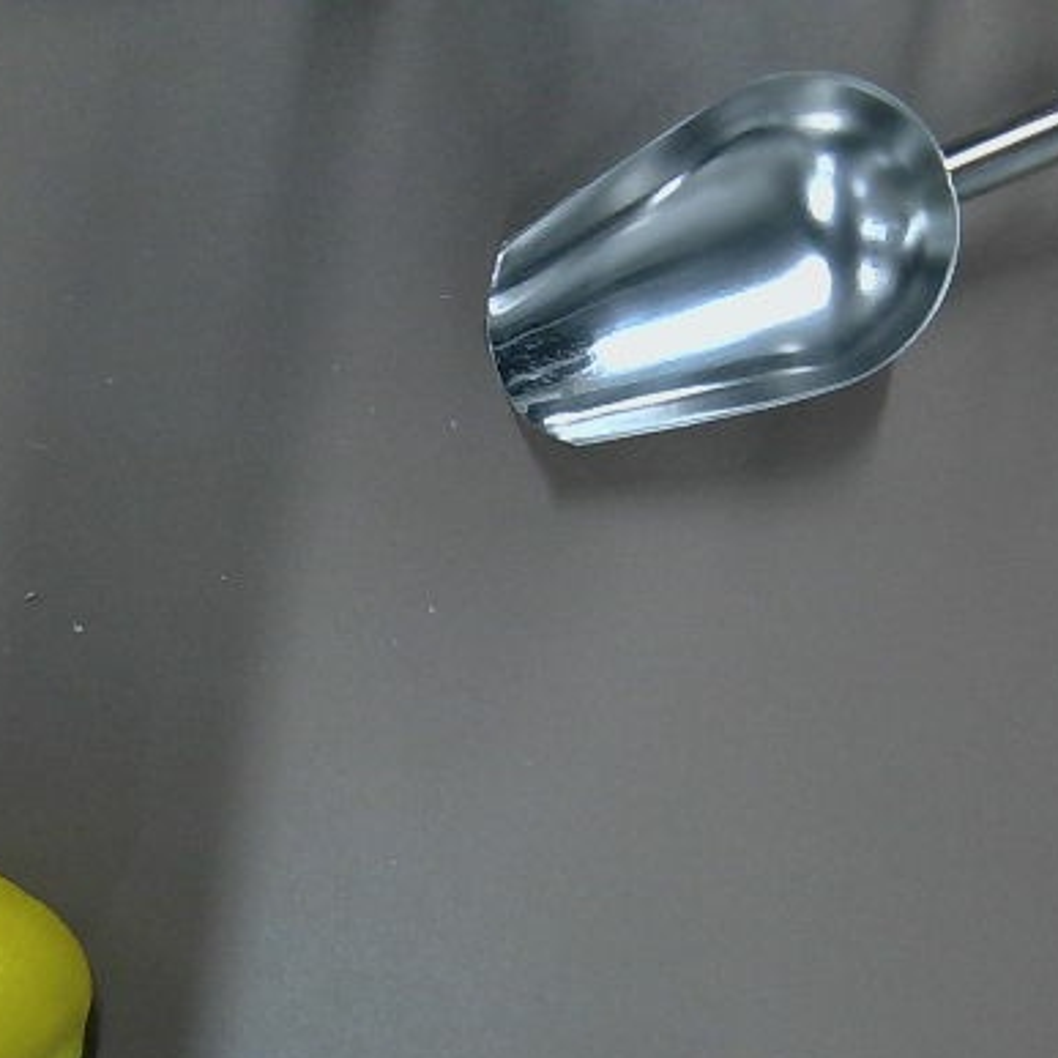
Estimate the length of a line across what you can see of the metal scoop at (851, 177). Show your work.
Real size ≈ 8.6 cm
Edge pixels: (795, 75), (931, 319)
Apparent size = √((931 - 795)² + (319 - 75)²) = 279 px
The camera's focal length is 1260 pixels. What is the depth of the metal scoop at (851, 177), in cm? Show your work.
Depth = focal length · real size / apparent size = 1260 · 8.6 / 279 = 38.8 cm
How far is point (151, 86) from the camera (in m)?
0.422
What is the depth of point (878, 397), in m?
0.433
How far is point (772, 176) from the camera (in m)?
0.400
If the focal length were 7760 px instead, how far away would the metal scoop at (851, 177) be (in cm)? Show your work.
Depth = focal length · real size / apparent size = 7760 · 8.6 / 279 = 239.2 cm
